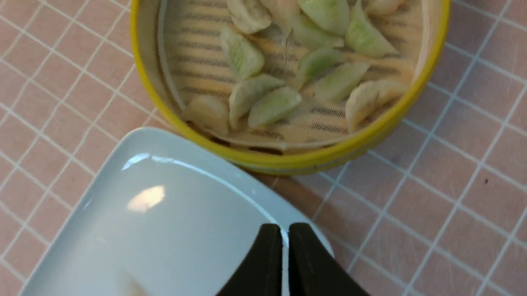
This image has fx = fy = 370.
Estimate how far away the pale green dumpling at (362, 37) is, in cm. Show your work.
Real size ≈ 2.6 cm
Edge pixels: (349, 47), (375, 28)
Size in pixels = √((375 − 349)² + (47 − 28)²) = 32 px
Distance = focal length × real size ÷ size in pixels = 370 × 2.6 ÷ 32 = 30.1 cm
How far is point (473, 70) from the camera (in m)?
0.337
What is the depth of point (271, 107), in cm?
31.5
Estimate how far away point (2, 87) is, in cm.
40.8
